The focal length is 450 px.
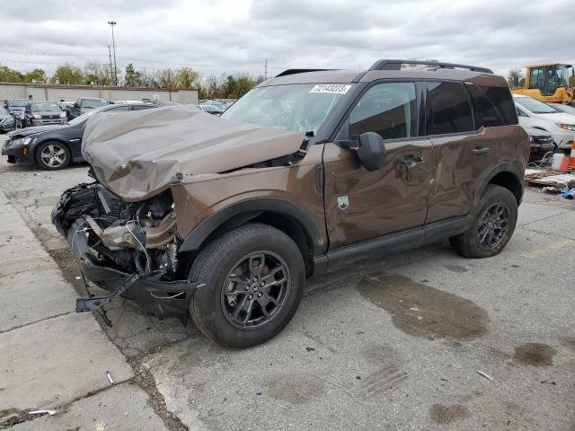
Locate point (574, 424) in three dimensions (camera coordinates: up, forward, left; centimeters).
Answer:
(-114, 248, -156)

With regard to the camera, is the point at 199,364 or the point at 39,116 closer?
the point at 199,364

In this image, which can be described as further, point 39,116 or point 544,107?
point 39,116

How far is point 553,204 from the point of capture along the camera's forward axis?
780 cm

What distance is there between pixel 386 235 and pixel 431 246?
179 cm

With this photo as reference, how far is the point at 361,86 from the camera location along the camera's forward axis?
140 inches

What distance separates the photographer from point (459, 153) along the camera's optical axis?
165 inches

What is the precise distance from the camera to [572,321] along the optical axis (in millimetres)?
3609

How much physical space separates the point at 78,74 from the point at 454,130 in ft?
272

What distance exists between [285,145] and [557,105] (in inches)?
580

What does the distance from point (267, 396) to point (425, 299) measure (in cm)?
190

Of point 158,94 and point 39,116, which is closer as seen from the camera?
point 39,116

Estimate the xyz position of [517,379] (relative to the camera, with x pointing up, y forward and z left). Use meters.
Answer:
(-1.03, 2.86, -1.45)

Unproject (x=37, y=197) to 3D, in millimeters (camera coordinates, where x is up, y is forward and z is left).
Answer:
(321, 7926, 4361)

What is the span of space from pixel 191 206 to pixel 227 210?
235 mm

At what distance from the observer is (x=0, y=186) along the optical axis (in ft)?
29.2

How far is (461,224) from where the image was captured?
4.46 meters

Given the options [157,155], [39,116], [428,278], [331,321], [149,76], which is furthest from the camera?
[149,76]

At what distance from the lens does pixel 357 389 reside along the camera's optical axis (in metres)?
2.75

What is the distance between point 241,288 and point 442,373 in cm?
141

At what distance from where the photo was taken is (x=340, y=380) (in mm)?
2838

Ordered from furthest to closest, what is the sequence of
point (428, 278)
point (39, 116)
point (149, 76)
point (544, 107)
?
point (149, 76) → point (39, 116) → point (544, 107) → point (428, 278)

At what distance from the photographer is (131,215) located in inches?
127
